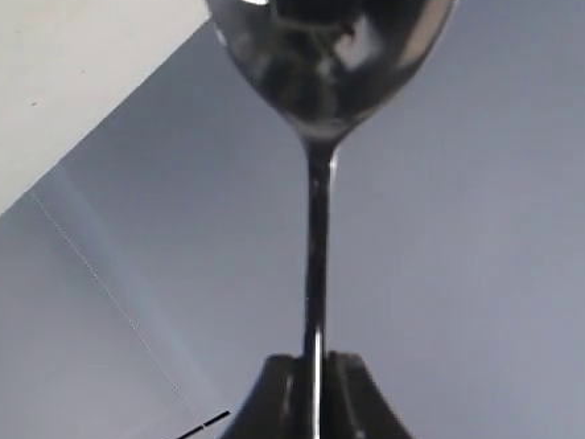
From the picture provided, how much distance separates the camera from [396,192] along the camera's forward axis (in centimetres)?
81.2

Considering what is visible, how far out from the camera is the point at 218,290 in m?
0.897

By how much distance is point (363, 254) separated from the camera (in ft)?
2.758

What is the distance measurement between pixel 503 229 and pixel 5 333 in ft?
2.343

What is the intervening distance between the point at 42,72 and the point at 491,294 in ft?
1.904

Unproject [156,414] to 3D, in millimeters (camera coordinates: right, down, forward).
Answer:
(-196, 281, 948)

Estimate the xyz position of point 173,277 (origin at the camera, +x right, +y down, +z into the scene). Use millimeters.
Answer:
(-165, 80, 910)

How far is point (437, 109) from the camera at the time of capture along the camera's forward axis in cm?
77.4

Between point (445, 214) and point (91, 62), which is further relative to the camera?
point (445, 214)

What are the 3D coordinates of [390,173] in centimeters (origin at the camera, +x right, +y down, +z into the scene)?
(12.2, -5.7, 80.9)

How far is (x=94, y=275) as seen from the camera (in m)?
0.933

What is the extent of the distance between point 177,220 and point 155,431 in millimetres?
315

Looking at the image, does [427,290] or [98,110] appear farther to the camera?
[427,290]

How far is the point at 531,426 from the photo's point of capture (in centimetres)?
82.4

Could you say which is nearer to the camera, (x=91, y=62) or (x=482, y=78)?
(x=91, y=62)

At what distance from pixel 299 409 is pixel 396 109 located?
2.372ft

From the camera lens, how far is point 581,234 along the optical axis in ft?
2.496

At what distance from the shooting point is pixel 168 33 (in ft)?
1.736

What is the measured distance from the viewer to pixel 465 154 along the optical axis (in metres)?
0.776

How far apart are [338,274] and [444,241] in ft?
0.475

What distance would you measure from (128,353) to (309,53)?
89.6 centimetres
